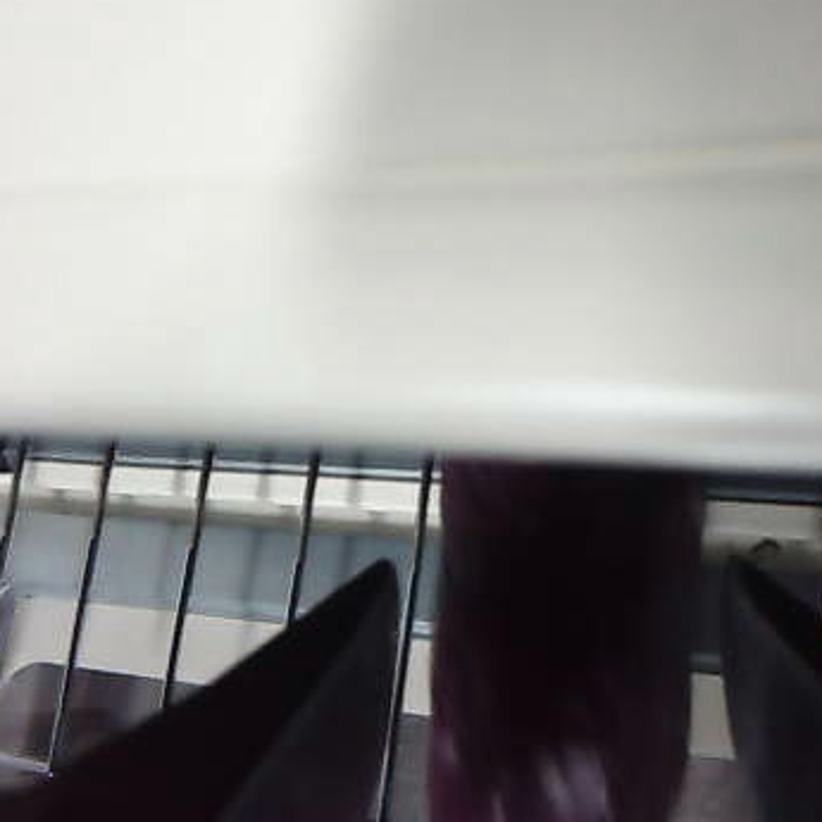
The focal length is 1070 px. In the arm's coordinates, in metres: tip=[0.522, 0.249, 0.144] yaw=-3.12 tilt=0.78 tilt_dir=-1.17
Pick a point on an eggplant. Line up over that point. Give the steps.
Eggplant: at (561, 718)
Going straight down, the gripper lands at: (566, 586)
Offset right in the picture: about 0.000 m
Offset up in the picture: about -0.016 m
Picture right, in the arm's axes = (cos(yaw), sin(yaw)) = (cos(-3.12), sin(-3.12)) = (-1.000, -0.022)
Picture up, in the arm's axes = (-sin(yaw), cos(yaw)) = (0.022, -1.000)
Move = offset right * picture right + offset up * picture up = 0.000 * (-1.000, -0.022) + (-0.016) * (0.022, -1.000) = (0.000, 0.016) m
Target = tip + move = (0.522, 0.249) + (0.000, 0.016) = (0.522, 0.265) m
Length of the move = sqrt(0.000^2 + 0.016^2) = 0.016 m
Lined up before moving (within 0.02 m)? 0.016 < 0.02, so yes
